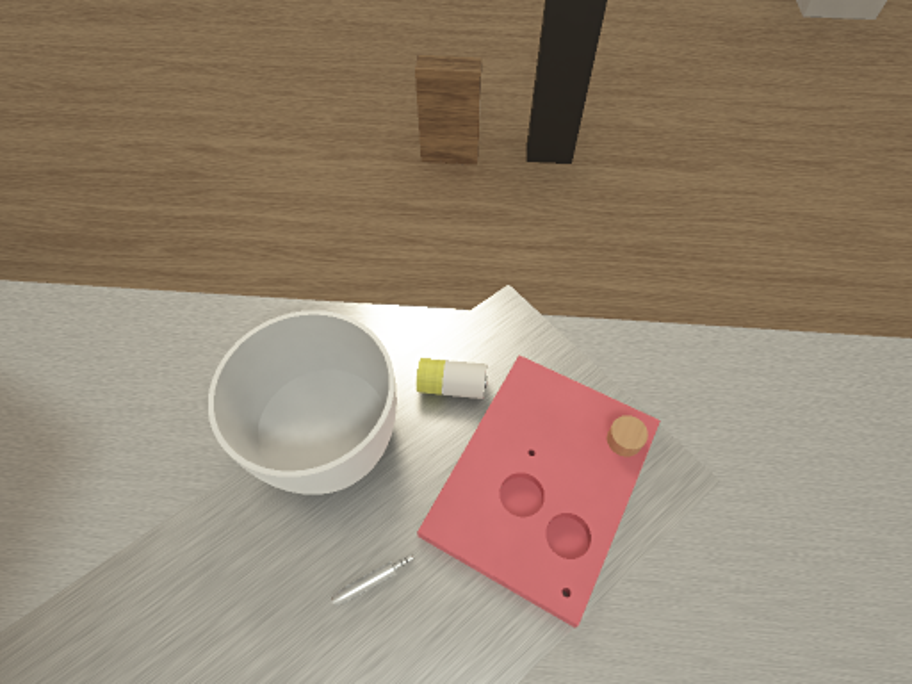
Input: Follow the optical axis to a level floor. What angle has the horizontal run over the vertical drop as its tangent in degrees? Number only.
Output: 31
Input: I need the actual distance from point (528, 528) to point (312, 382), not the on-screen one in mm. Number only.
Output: 190
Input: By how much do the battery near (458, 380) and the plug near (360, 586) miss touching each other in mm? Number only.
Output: 113
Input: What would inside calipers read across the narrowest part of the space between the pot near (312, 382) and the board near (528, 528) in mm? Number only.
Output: 46
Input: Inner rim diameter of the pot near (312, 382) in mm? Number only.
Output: 109
